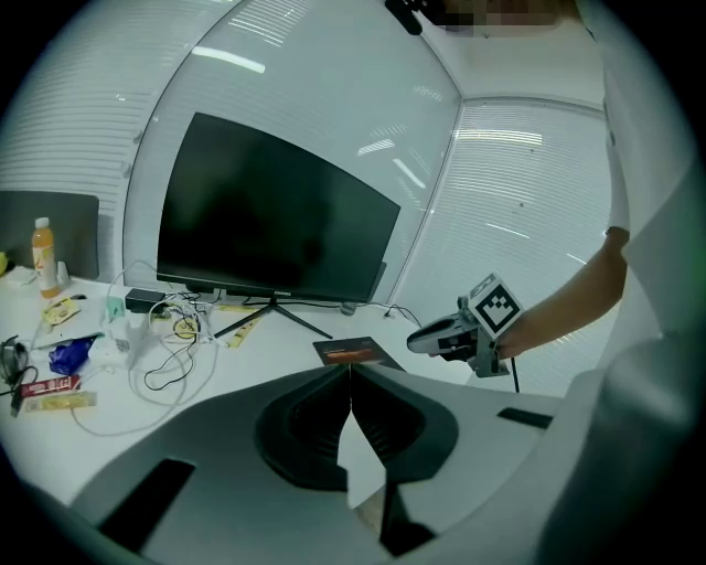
- Camera-to-pixel (384, 336) range?
A) 64.2 cm B) 193.3 cm C) 111.4 cm
- A
- Could you check which is nearer to the camera, pixel (275, 146) or pixel (354, 264)?
A) pixel (354, 264) B) pixel (275, 146)
- B
- Check whether pixel (342, 213) lies at a greater depth than pixel (480, 336).
A) No B) Yes
- B
